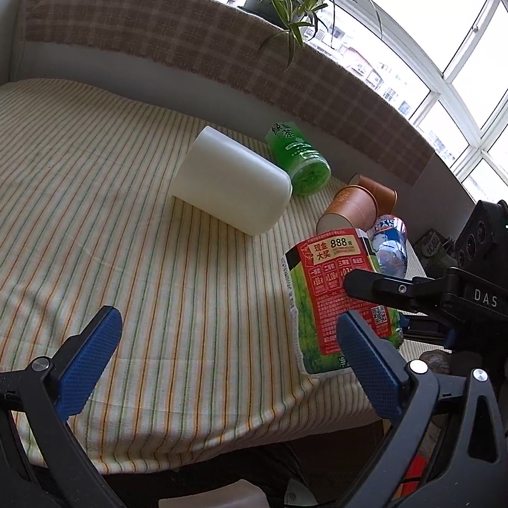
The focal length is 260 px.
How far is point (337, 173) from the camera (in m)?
0.532
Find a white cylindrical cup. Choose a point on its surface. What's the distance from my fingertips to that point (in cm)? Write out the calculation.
Where the fingertips would meet: at (226, 305), depth ≈ 13.1 cm
White cylindrical cup: at (222, 178), depth ≈ 21.0 cm
Forward = object depth - fingertip depth = 21.0 - 13.1 = 7.9 cm
Right of the fingertips ≈ -0.3 cm
Down from the fingertips ≈ -8.3 cm
Straight-line distance = √(forward² + right² + down²) = √(7.9² + (-0.3)² + (-8.3)²) = 11.5 cm
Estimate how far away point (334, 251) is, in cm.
17.1
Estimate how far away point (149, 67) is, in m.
0.350
